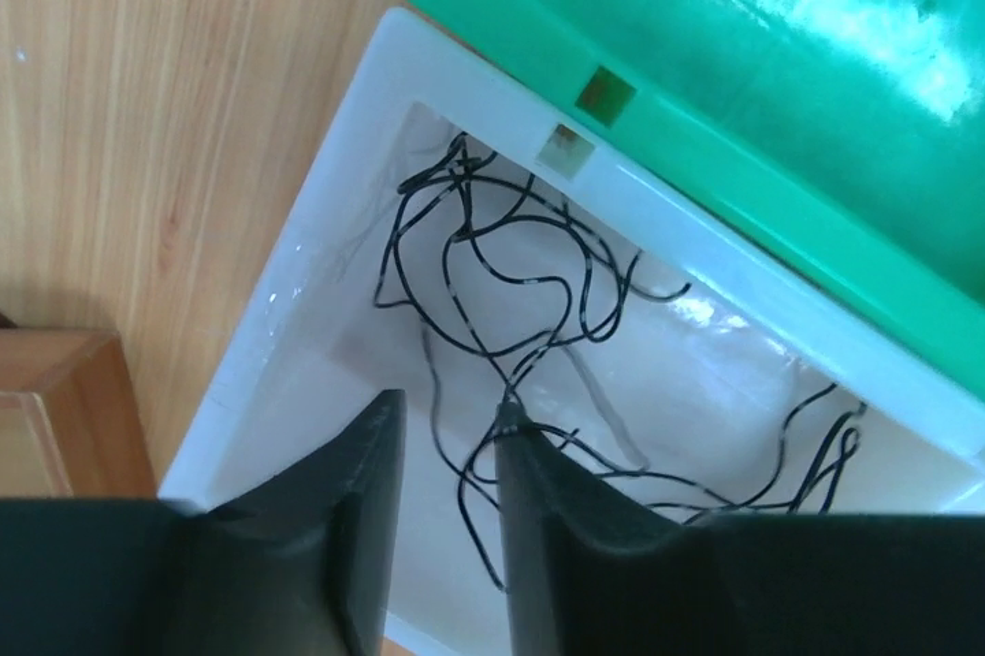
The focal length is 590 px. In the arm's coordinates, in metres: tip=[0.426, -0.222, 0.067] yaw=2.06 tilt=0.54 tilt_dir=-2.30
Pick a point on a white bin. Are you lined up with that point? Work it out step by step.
White bin: pixel (716, 358)
Going straight down, the gripper lands at: (478, 344)
Offset right in the image ≈ 0.072 m
Offset up in the image ≈ 0.001 m
Image right, in the arm's axes = (cos(yaw), sin(yaw)) = (cos(2.06), sin(2.06)) = (-0.470, 0.883)
Image up, in the arm's axes = (-sin(yaw), cos(yaw)) = (-0.883, -0.470)
Move = offset right · image right + offset up · image up = 0.072 · (-0.470, 0.883) + 0.001 · (-0.883, -0.470) = (-0.035, 0.063) m
Target = tip + move = (0.426, -0.222) + (-0.035, 0.063) = (0.391, -0.159) m
Length of the move = √((-0.035)² + 0.063²) = 0.072 m
Lined up (within 0.02 m)? 0.072 ≥ 0.02, so no
